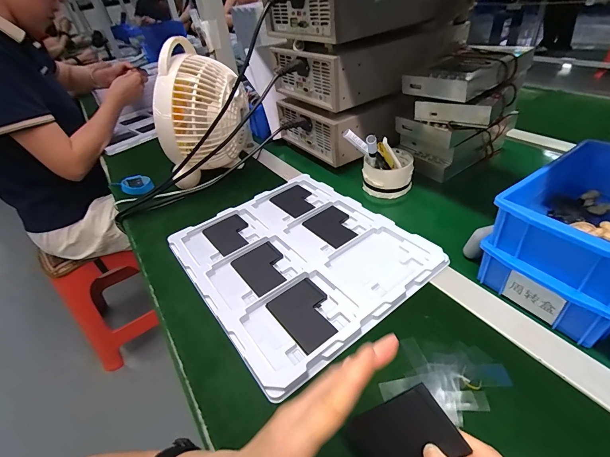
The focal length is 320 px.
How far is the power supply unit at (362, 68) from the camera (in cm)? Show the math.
Opposite edges: (275, 64), (452, 38)
True size ≈ 36.2 cm
Apparent size = √((452 − 275)² + (64 − 38)²) = 179 px
Depth = focal length × true size / apparent size = 320 × 36.2 / 179 = 64.7 cm
